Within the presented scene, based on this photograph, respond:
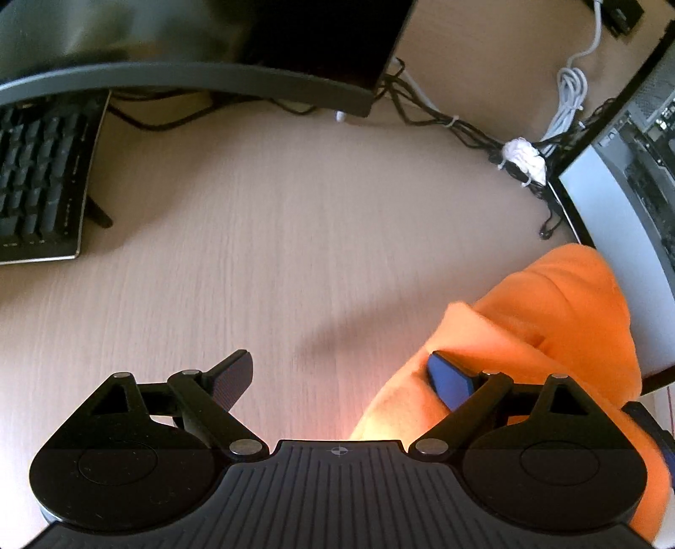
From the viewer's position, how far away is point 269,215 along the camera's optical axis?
22.2 centimetres

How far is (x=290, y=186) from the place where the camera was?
0.241 metres

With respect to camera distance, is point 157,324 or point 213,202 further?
point 213,202

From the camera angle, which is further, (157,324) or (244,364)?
(157,324)

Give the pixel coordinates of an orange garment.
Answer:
[544,330]

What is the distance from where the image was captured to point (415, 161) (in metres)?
0.313

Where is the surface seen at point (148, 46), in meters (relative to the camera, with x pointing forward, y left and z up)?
(0.112, 0.102, 0.128)

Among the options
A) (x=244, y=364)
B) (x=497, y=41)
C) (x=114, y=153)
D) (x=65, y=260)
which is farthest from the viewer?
(x=497, y=41)

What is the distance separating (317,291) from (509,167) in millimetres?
350

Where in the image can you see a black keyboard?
(38, 178)

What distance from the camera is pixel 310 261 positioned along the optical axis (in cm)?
21.5

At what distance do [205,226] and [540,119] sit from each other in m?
0.495

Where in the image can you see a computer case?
[633, 182]

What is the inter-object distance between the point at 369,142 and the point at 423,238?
12.1 cm

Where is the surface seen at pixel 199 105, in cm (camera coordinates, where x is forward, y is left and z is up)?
(25.5, 13.5, 17.5)

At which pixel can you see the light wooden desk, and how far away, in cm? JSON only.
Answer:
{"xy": [274, 237], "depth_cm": 21.5}

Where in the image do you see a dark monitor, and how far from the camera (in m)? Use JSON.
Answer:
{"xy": [236, 47], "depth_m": 0.126}

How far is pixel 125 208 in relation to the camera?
186 mm

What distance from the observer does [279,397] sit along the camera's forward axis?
16.7cm

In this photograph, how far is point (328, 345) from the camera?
19.2 cm

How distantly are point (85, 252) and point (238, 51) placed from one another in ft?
0.518

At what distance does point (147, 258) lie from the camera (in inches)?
6.99
